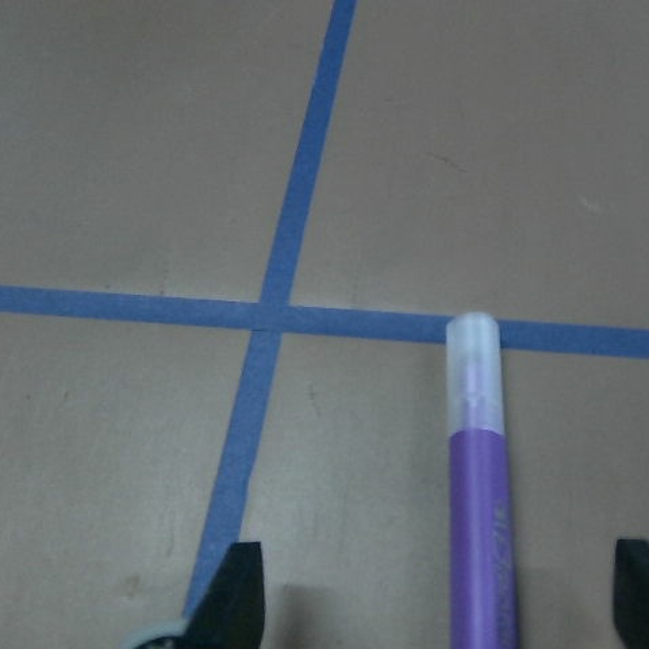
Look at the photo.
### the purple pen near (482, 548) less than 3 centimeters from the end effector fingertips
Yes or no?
yes

